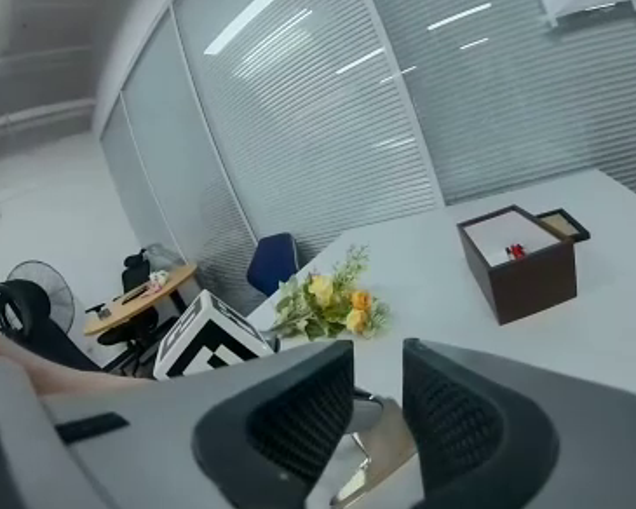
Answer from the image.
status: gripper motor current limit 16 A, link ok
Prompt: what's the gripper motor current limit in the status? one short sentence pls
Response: The gripper motor current limit is 16 A.

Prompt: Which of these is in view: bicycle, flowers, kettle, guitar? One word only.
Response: Flowers

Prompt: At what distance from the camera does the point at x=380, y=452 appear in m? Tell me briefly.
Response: It's about 0.233 metres away.

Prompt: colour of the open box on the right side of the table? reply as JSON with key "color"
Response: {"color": "brown"}

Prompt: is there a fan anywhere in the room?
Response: Yes, on the left.

